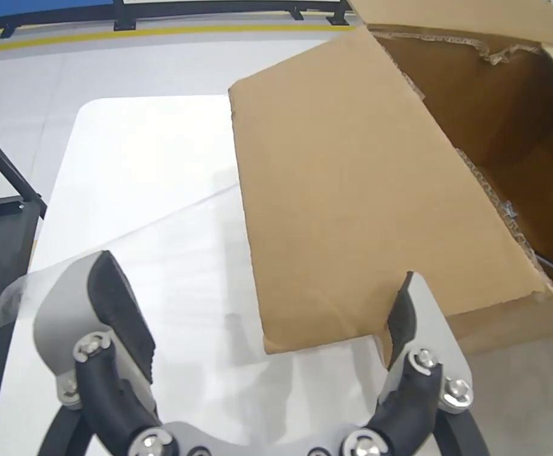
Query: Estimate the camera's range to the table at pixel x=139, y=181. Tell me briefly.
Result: About 33.4cm from the camera.
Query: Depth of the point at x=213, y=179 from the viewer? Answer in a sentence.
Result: I'd say 34.7cm.
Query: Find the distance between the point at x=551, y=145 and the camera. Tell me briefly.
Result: 36.5cm, roughly.
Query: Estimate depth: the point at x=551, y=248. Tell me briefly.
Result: 32.9cm from the camera.
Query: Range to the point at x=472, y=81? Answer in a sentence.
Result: It's roughly 29.7cm from the lens.
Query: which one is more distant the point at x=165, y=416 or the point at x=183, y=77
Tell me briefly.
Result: The point at x=183, y=77, I'd say.
